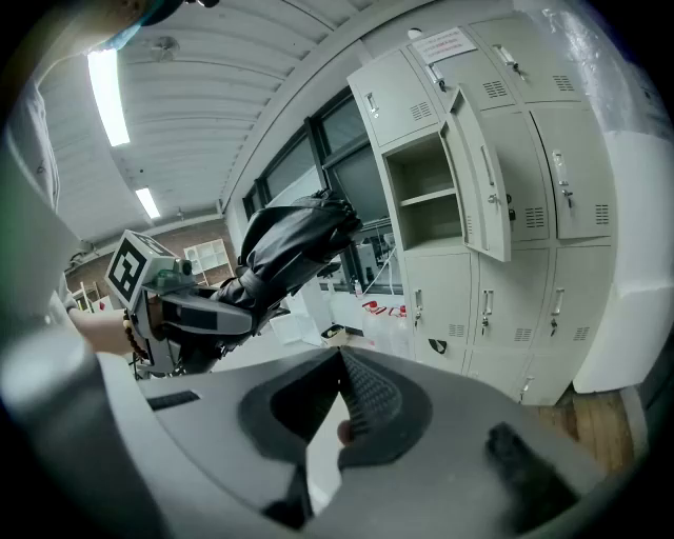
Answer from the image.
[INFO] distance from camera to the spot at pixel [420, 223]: 92.0 cm
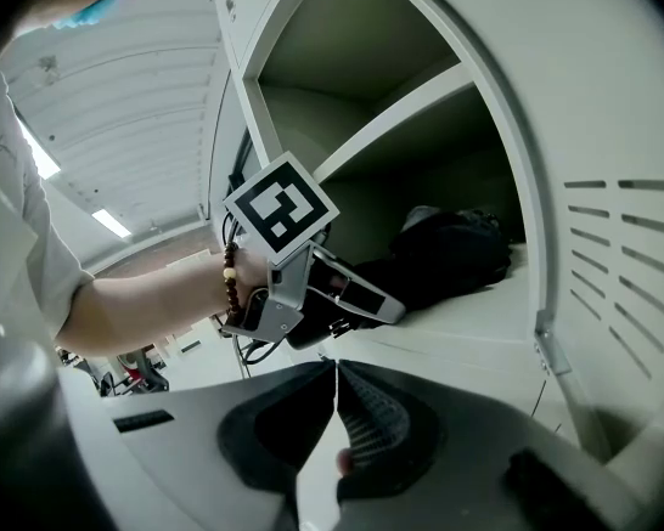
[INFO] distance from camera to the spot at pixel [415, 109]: 13.1 cm
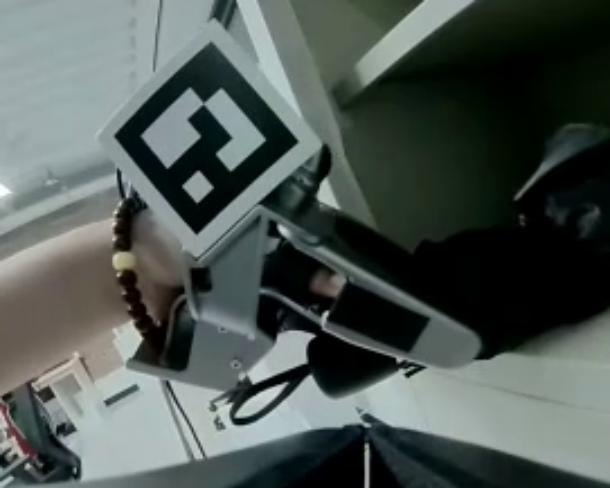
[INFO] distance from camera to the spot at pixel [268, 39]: 24.8 cm
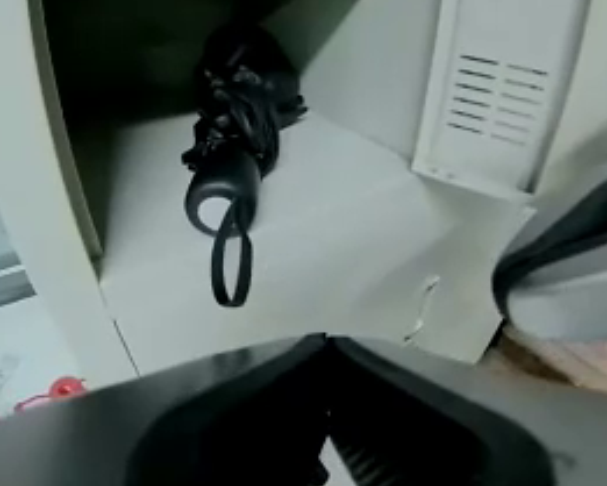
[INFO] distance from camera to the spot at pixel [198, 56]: 48.5 cm
